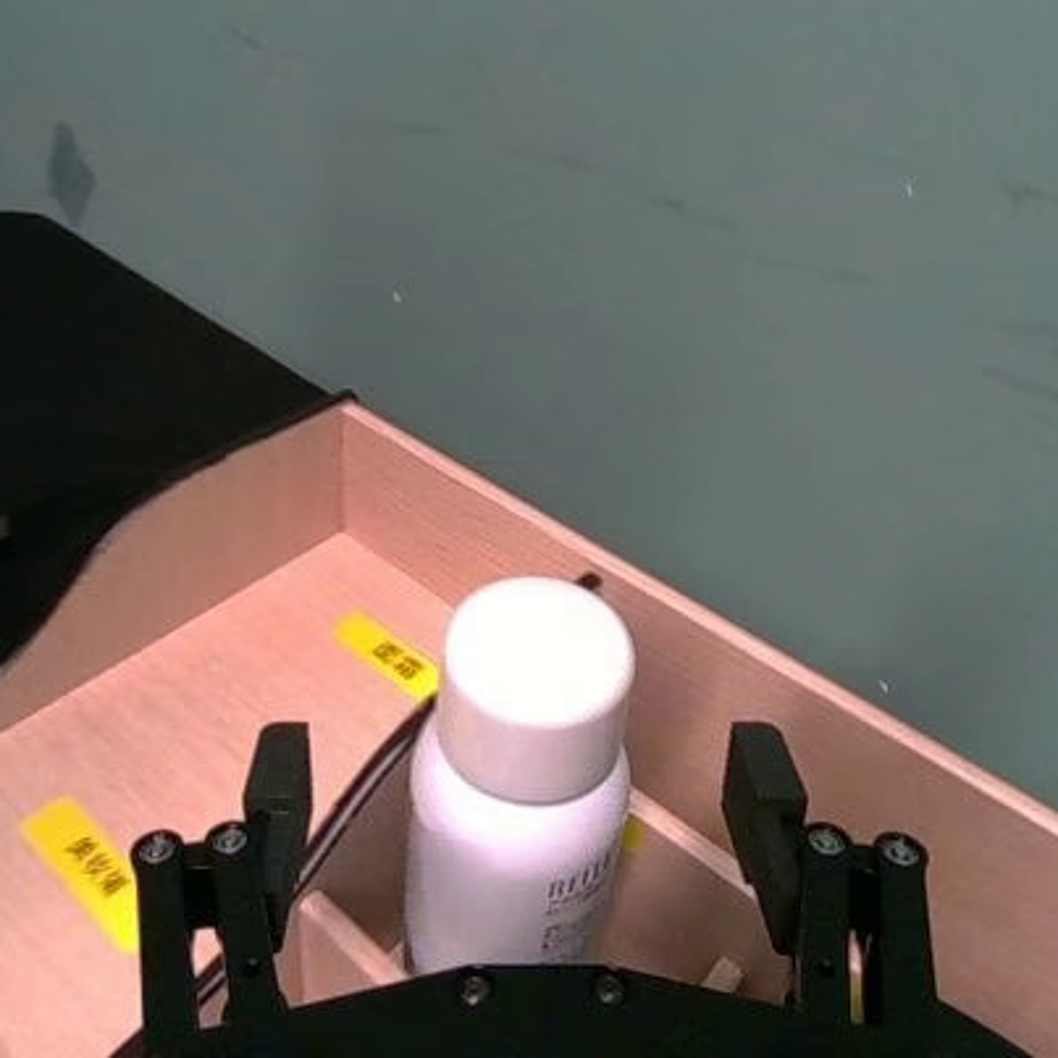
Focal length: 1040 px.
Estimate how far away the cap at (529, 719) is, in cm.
18.7
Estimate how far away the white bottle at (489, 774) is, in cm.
19.8
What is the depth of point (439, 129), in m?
0.475
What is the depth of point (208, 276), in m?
0.664
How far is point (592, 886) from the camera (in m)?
0.200
